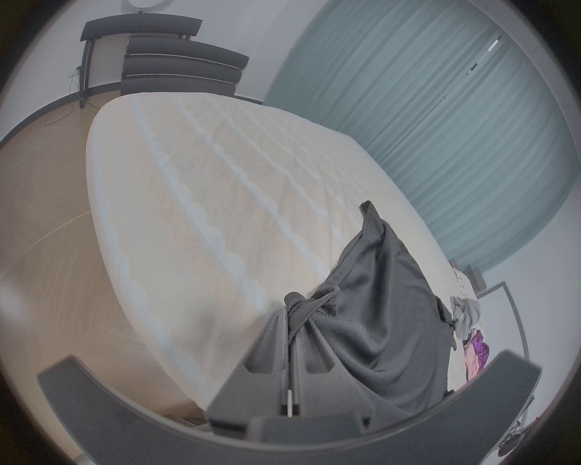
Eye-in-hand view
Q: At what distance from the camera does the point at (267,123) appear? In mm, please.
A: 321 mm.
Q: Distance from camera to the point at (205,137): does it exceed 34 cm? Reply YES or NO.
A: NO.
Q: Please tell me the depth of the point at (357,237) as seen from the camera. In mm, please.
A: 239 mm.
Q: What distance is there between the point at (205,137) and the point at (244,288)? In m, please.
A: 0.215 m.
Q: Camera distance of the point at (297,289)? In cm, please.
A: 14.3 cm.
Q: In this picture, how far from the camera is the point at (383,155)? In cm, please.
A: 126.8 cm.
